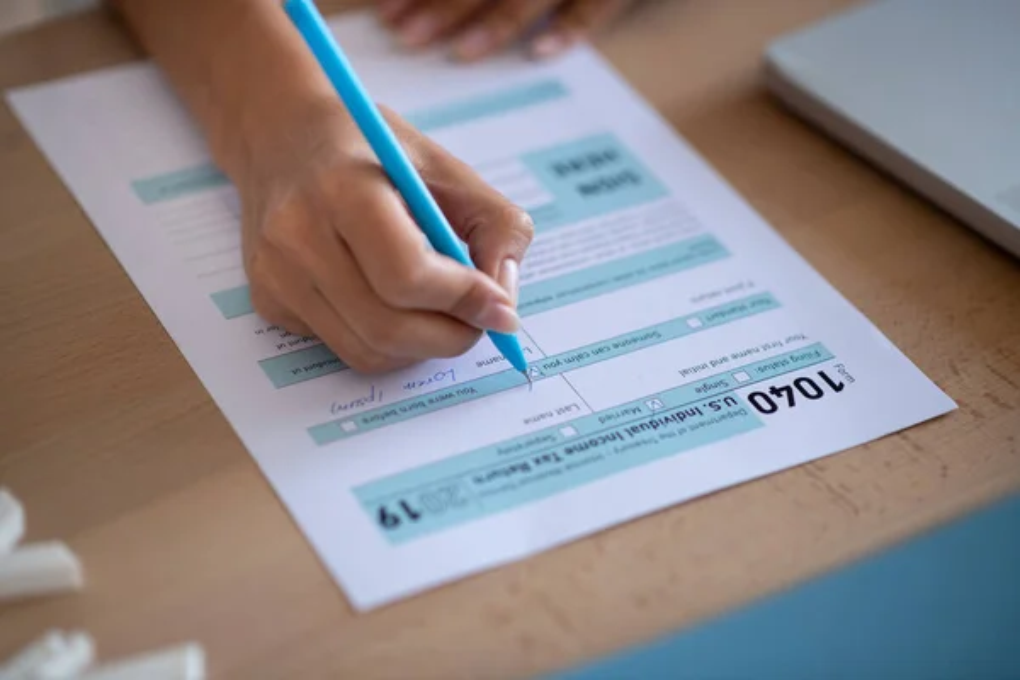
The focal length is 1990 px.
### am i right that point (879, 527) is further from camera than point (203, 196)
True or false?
false

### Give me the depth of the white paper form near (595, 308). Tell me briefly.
Around 0.680 meters.

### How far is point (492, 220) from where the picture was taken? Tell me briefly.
About 0.646 meters.

